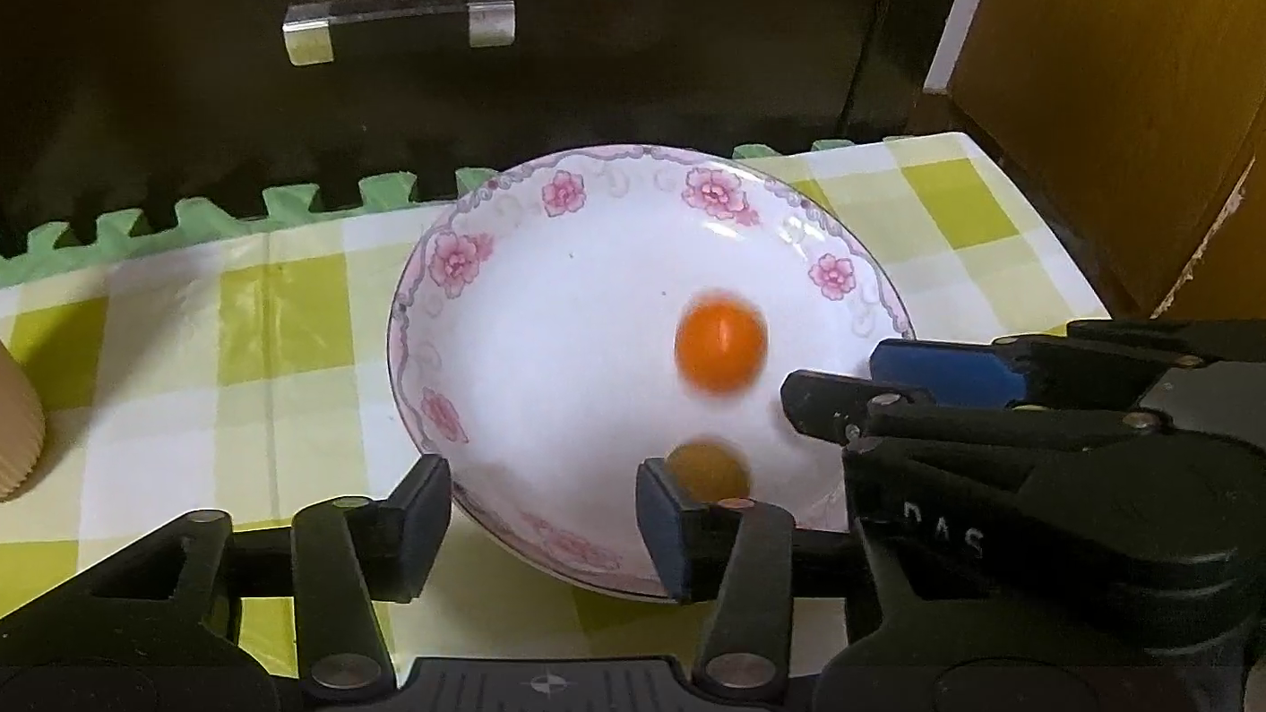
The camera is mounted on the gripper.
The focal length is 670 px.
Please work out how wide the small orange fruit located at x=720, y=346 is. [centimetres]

Somewhere near 3.4 centimetres.

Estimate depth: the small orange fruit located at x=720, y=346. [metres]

Its depth is about 0.232 metres.

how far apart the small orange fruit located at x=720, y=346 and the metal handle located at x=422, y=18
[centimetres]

My estimate is 16.5 centimetres.

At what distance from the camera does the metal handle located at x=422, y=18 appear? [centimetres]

Roughly 23.3 centimetres from the viewpoint.

